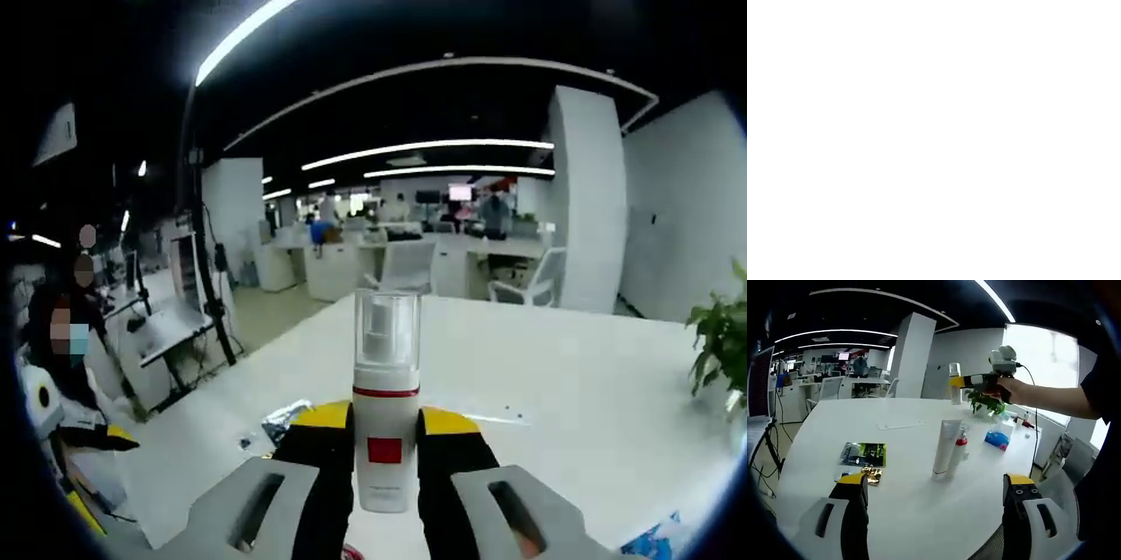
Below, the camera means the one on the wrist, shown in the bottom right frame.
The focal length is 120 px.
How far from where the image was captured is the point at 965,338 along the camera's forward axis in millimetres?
2746

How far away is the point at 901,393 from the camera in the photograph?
295.3 cm

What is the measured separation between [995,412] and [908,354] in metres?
2.474

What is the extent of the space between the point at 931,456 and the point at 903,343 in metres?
2.945

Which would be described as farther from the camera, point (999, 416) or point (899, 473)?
point (999, 416)

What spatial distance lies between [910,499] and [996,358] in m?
0.406

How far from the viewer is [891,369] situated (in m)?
3.028

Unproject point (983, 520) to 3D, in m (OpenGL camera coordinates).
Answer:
(0.116, -0.249, -0.210)

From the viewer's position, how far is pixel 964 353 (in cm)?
284.4

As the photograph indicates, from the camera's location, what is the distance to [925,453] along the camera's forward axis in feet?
1.469

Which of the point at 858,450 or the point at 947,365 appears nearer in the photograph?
the point at 858,450

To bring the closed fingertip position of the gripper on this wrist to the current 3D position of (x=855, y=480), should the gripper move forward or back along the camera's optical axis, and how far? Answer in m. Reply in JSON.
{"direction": "back", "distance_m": 0.045}

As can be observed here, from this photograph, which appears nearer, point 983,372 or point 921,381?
point 983,372

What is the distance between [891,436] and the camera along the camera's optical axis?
0.502 meters

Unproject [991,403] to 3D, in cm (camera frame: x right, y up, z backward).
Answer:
(46.4, 13.7, -97.8)

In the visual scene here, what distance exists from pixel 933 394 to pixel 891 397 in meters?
1.911

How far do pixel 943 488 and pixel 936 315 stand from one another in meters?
3.779

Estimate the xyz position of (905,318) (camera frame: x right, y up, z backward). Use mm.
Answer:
(-855, 2773, -2434)

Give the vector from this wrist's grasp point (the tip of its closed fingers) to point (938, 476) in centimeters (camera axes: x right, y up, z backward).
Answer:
(0.8, -11.1, -20.0)

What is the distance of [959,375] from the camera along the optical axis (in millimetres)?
329

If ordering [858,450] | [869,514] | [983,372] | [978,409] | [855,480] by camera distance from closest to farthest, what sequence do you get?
[855,480]
[869,514]
[858,450]
[978,409]
[983,372]

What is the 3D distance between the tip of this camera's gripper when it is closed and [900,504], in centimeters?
19.9

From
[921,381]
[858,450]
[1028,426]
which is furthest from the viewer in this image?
[921,381]

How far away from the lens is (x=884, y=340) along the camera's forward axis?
4637 mm

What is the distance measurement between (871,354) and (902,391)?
3965mm

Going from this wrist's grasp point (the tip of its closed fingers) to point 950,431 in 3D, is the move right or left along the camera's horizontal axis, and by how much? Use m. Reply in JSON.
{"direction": "right", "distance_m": 0.033}

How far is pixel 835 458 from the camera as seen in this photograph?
0.936 ft
